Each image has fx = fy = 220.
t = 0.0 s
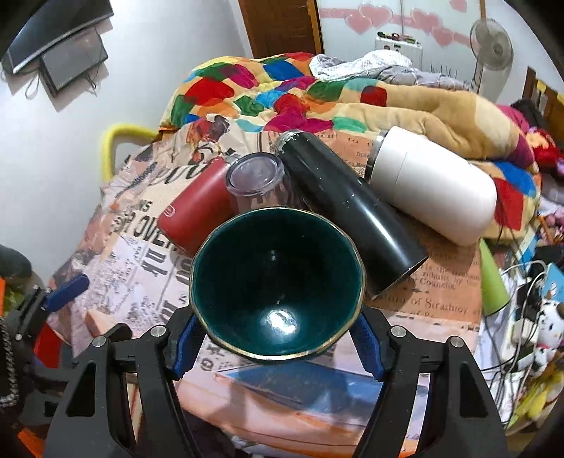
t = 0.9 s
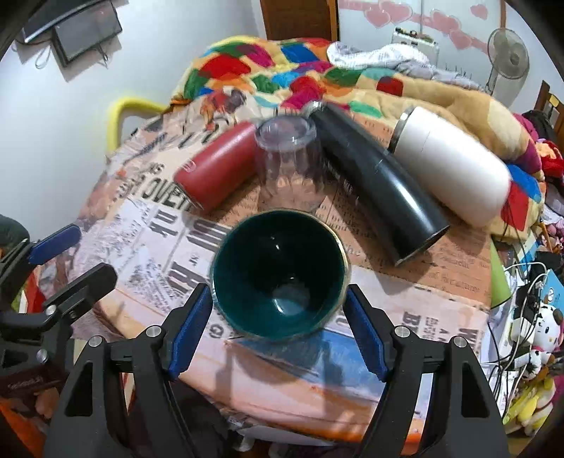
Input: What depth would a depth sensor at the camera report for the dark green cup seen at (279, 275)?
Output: I'd estimate 150 mm.
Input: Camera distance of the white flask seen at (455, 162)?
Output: Its depth is about 145 mm.
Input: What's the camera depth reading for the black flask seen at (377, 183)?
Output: Somewhere near 162 mm.
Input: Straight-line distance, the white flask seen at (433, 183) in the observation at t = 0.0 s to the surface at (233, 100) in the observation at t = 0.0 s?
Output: It's about 663 mm.
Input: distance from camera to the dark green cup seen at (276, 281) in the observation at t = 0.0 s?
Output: Its depth is about 133 mm.
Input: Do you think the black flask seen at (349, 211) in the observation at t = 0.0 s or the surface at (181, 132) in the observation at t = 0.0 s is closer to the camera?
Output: The black flask seen at (349, 211) in the observation at t = 0.0 s is in front.
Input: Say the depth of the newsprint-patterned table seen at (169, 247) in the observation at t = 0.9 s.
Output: Somewhere near 238 mm.
